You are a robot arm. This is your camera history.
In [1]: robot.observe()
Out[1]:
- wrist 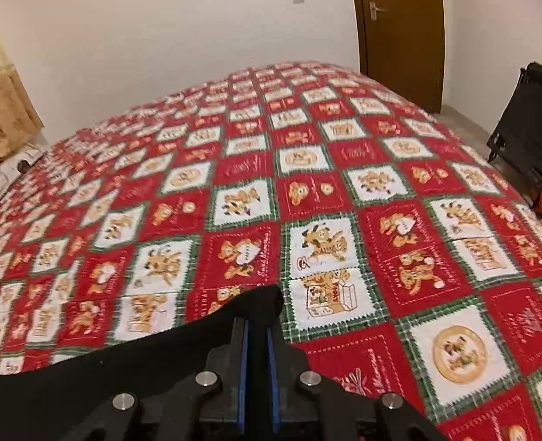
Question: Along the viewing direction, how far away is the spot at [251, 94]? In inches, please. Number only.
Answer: 31.0

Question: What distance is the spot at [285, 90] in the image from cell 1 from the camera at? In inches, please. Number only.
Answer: 28.6

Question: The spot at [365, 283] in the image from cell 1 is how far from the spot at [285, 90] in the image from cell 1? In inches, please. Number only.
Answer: 25.9

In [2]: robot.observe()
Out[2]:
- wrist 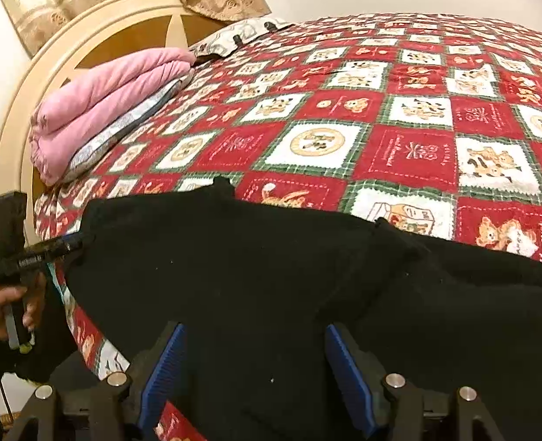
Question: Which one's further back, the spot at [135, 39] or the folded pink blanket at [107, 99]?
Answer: spot at [135, 39]

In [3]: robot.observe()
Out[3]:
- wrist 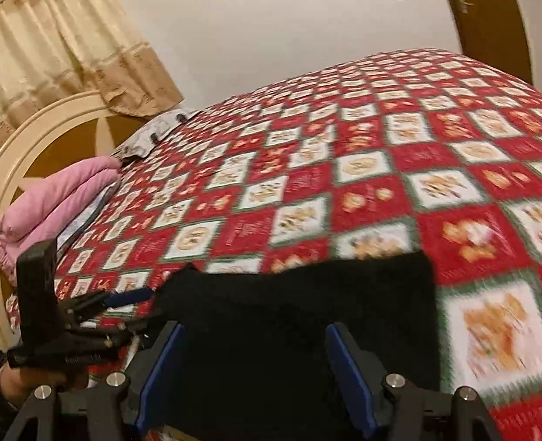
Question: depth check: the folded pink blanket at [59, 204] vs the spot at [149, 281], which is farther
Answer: folded pink blanket at [59, 204]

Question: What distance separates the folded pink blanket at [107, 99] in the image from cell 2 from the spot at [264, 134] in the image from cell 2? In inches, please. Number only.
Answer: 22.0

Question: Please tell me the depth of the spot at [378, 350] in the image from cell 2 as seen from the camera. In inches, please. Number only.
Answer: 4.2

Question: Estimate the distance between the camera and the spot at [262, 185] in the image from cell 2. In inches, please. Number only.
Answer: 9.1

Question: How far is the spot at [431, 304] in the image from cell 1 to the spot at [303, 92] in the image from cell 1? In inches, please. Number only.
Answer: 25.0

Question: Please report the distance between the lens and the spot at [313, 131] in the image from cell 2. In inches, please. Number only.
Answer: 10.5

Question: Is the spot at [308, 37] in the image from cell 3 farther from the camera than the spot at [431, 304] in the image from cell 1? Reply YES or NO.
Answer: YES.

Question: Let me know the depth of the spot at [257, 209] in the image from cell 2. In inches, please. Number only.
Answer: 7.5

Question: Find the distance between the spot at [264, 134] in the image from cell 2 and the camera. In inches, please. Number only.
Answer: 11.6

